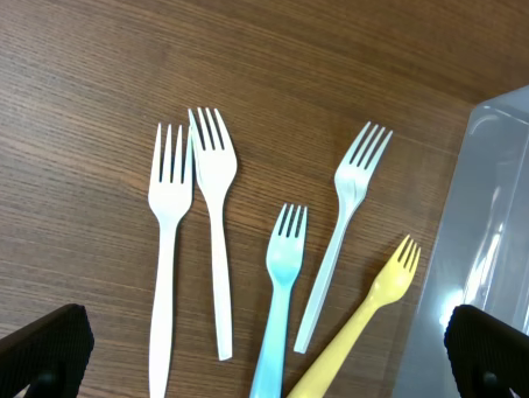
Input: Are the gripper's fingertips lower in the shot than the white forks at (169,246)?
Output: Yes.
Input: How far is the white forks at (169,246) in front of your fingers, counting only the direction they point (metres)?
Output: ~0.130 m.
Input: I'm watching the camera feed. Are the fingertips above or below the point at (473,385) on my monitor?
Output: Above.
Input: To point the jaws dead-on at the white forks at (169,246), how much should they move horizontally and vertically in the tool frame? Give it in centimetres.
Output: 6.5 cm to the left, 6.7 cm down.
